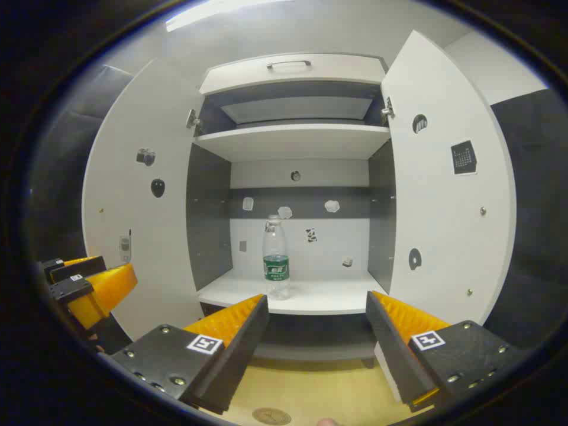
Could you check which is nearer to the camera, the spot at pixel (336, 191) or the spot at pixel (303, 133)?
spot at pixel (303, 133)
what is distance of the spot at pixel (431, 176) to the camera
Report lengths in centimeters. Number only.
21.3
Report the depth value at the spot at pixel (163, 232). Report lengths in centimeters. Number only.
32.5
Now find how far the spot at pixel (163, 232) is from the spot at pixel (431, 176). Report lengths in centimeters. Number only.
48.4
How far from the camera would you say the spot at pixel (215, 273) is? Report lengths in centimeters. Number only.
54.4
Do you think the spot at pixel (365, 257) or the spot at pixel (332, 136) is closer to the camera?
spot at pixel (332, 136)
